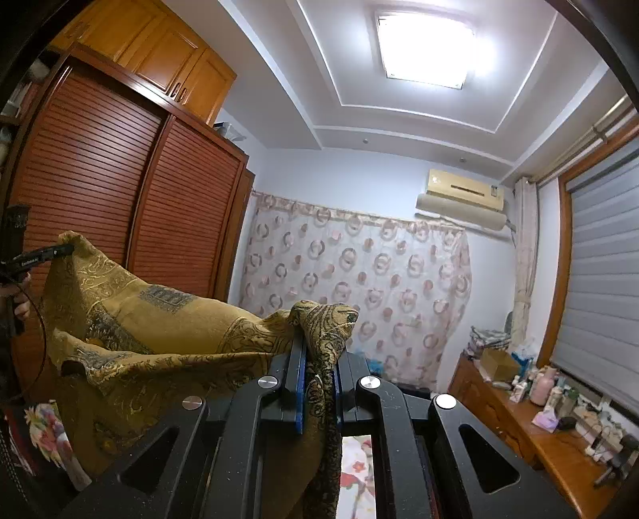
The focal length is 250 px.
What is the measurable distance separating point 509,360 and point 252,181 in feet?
9.351

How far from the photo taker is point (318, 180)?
235.4 cm

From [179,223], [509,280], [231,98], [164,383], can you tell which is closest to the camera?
[164,383]

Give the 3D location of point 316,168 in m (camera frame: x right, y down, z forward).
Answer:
(-0.039, -1.051, 2.363)

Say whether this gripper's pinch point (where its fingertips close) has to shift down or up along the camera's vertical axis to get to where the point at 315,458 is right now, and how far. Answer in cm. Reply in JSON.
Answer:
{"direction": "down", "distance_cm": 3.0}

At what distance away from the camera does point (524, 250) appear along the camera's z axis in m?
1.537

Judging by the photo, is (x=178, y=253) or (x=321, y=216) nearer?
(x=178, y=253)

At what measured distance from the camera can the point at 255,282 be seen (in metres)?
2.503

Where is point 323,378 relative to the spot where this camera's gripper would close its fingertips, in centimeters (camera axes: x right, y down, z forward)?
(0.0, 0.2, -4.5)

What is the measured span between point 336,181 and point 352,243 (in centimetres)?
64.6

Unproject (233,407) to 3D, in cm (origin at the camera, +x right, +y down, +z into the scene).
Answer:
(-2.6, 4.0, 6.2)

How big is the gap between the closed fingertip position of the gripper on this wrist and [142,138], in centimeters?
118.3

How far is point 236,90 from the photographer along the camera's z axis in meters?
1.439

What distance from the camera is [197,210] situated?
1.228 meters

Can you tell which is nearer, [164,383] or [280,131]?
[164,383]

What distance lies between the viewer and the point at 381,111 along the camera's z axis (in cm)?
154.4

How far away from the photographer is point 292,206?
2408mm

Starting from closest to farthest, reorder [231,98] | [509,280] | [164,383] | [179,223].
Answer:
[164,383] → [179,223] → [231,98] → [509,280]

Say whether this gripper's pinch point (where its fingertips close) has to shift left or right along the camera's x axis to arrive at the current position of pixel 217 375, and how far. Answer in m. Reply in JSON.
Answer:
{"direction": "left", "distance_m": 0.054}

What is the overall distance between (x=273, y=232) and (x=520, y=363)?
2.520 m

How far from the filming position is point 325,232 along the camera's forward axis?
7.641ft

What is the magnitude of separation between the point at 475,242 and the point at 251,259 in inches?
88.24

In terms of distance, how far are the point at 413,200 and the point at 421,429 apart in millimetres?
2333

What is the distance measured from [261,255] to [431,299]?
1712 mm

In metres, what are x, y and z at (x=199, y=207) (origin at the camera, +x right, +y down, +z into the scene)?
(-0.674, -0.362, 1.228)

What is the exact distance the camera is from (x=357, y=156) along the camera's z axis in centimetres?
226.4
